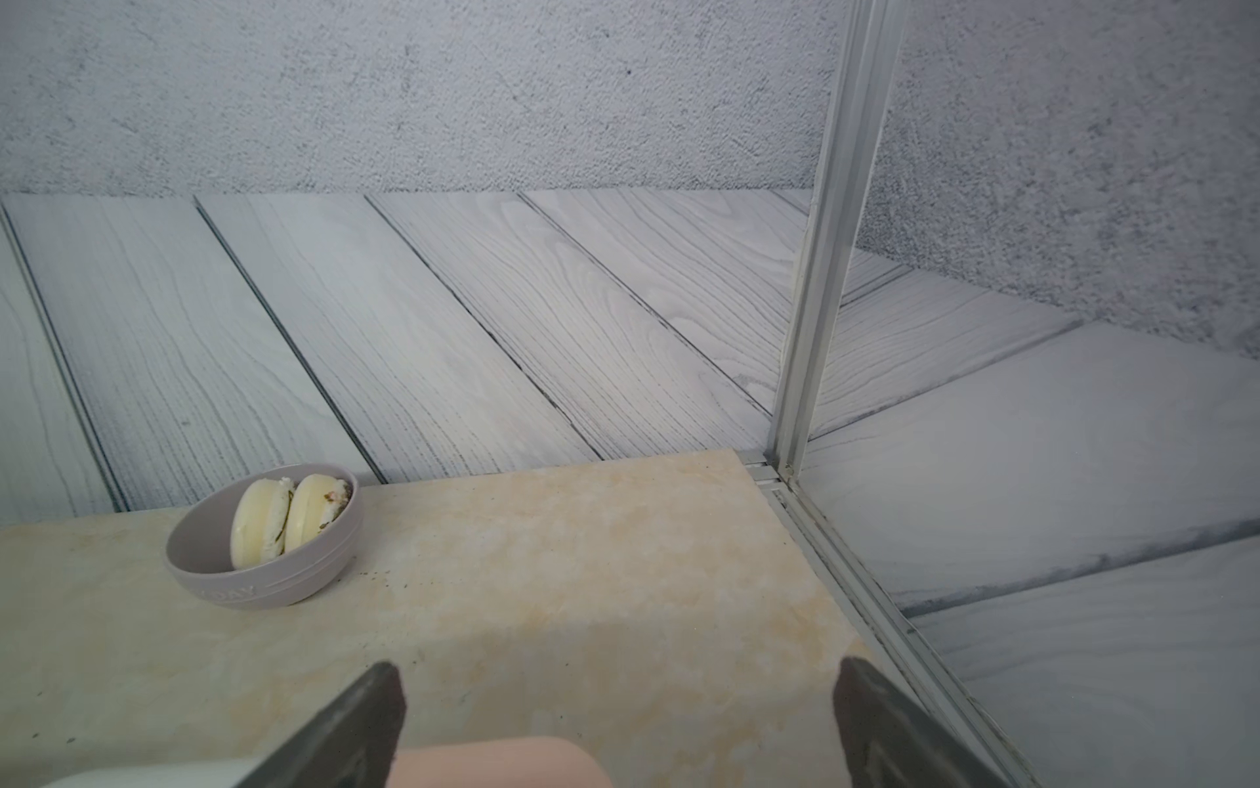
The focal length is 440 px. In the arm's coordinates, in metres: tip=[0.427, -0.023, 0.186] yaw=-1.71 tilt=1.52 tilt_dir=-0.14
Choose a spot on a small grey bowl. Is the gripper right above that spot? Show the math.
Small grey bowl: at (282, 581)
Where the gripper would land: below the picture
Offset right in the picture ≈ -0.218 m
Offset up in the picture ≈ 0.137 m
Picture right, in the arm's axes = (cos(yaw), sin(yaw)) = (cos(-1.71), sin(-1.71)) = (-0.139, -0.990)
Picture up, in the arm's axes = (-sin(yaw), cos(yaw)) = (0.990, -0.139)
Move = offset right · picture right + offset up · picture up = -0.218 · (-0.139, -0.990) + 0.137 · (0.990, -0.139) = (0.166, 0.197) m
New position = tip + move = (0.427, -0.023) + (0.166, 0.197) = (0.593, 0.174) m
Distance to move = √(0.166² + 0.197²) = 0.258 m
Lined up (within 0.02 m)? 0.258 ≥ 0.02, so no
